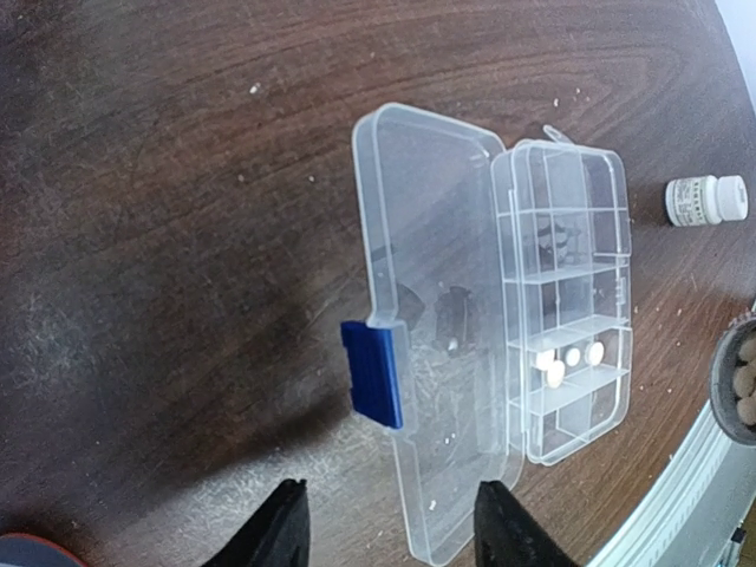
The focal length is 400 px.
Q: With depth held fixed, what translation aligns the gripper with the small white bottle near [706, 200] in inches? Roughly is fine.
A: Right 7 inches; up 3 inches
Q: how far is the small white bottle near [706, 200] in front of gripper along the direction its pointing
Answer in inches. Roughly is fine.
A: About 5 inches
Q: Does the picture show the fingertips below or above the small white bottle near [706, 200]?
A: Below
